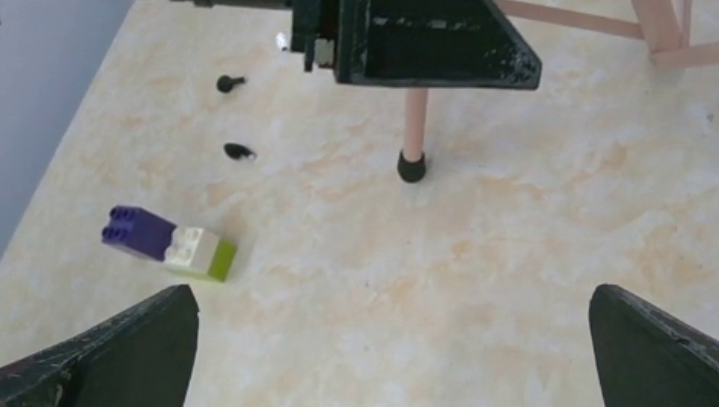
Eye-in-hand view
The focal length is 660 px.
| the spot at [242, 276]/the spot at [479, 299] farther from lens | The spot at [242, 276] |
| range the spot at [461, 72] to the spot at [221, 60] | 0.486 m |
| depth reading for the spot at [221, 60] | 0.701 m |
